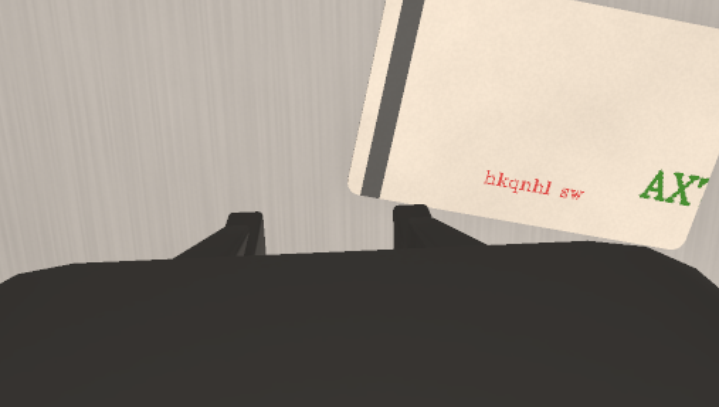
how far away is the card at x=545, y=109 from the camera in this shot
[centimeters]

15 centimeters

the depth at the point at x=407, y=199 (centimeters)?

16 centimeters

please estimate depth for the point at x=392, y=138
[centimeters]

15 centimeters

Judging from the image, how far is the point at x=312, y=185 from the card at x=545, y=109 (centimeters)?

6 centimeters

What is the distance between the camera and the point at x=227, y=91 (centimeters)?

14 centimeters

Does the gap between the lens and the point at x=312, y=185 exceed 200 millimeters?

no

